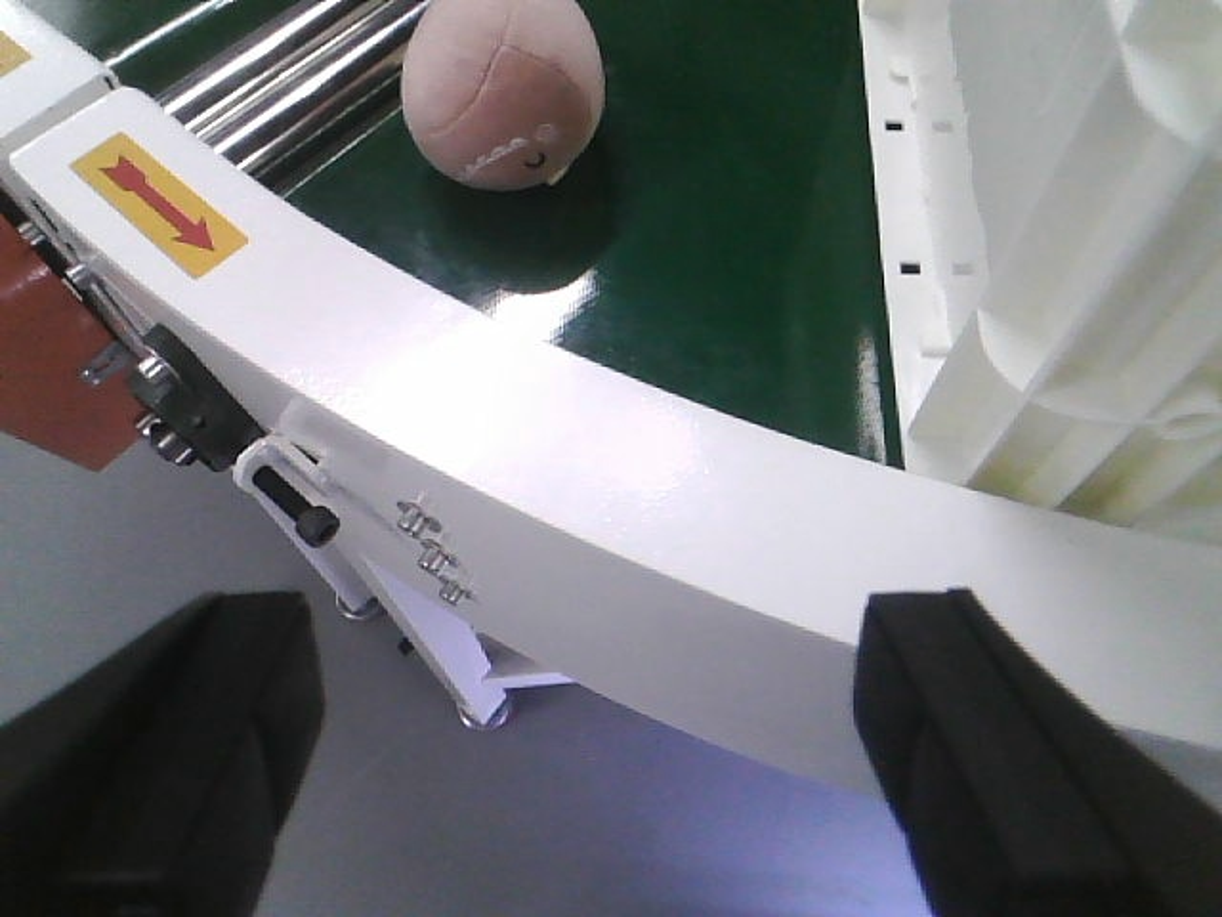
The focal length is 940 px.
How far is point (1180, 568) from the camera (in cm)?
27.7
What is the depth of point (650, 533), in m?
0.29
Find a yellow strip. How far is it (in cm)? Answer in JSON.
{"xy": [121, 170], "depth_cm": 38.4}
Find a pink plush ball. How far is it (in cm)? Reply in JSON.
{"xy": [503, 75], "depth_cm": 35.7}
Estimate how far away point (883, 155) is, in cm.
40.6
